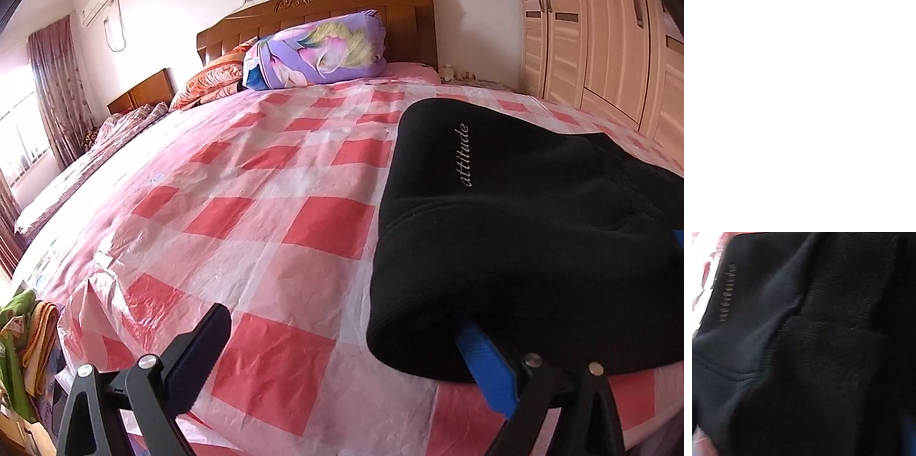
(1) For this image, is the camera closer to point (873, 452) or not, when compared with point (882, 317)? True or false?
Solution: true
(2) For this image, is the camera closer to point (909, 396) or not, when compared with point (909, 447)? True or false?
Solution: false
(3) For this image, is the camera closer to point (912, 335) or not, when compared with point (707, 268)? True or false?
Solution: true
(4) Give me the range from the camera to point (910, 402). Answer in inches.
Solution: 4.2 inches
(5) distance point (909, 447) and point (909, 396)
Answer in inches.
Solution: 1.3 inches
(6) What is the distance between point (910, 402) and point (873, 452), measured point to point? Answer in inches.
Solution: 1.2 inches
